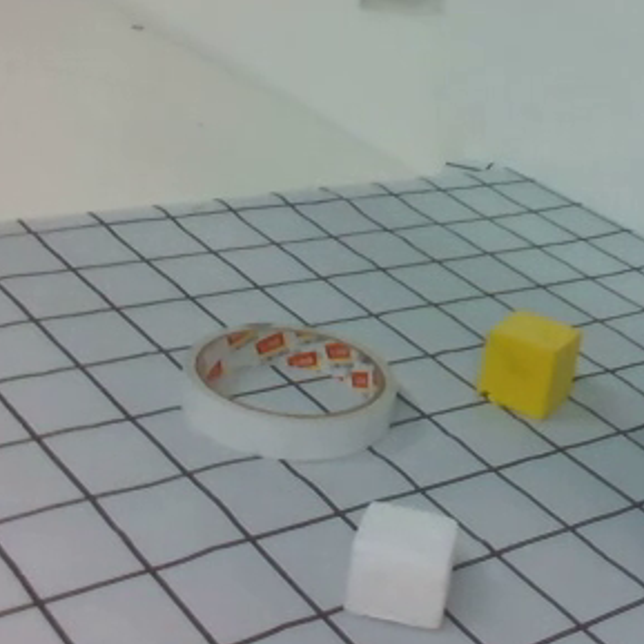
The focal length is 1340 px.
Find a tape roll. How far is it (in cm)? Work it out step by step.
Position in the image: (279, 435)
Edge pixels: (185, 386), (394, 401)
Size in pixels = √((394 − 185)² + (401 − 386)²) = 210 px
Physical size ≈ 8.8 cm
Depth = focal length × physical size ÷ size in pixels = 1340 × 8.8 ÷ 210 = 56.2 cm
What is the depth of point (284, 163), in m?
0.99
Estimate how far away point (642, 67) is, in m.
0.86
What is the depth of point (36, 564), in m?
0.46
